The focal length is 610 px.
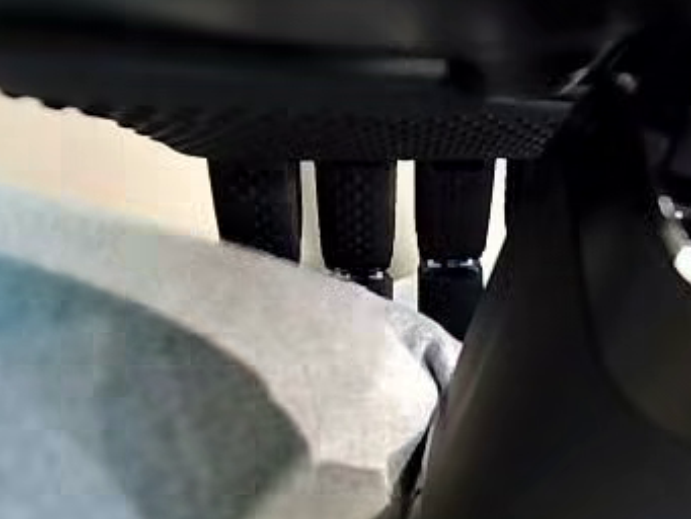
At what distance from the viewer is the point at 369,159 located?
0.315ft

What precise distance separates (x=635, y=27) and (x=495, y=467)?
0.164ft

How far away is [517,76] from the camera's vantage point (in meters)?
0.063

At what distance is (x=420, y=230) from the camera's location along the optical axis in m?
0.131

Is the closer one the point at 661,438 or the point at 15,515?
the point at 661,438

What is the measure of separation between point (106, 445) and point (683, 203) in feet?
0.312

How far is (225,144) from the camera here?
3.57 inches

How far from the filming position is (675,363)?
0.174ft

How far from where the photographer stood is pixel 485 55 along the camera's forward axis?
60mm

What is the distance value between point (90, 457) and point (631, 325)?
89mm

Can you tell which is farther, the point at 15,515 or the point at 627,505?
the point at 15,515

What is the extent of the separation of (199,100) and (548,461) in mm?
55

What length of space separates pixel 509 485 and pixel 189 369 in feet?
0.201

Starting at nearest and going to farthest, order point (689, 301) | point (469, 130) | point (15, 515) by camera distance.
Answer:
point (689, 301), point (469, 130), point (15, 515)

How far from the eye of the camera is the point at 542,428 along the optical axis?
2.57 inches

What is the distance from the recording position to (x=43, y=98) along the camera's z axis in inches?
2.80

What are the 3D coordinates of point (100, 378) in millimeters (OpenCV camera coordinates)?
(-41, 20, 111)

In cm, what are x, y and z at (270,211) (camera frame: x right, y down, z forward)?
(-1.5, -1.0, 12.8)

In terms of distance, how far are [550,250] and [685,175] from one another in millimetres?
16

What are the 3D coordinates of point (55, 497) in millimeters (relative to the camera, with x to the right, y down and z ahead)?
(-45, 37, 104)

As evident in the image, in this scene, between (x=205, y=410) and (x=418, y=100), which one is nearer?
(x=418, y=100)

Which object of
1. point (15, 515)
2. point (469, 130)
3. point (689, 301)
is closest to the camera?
point (689, 301)

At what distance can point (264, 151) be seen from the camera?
0.306ft
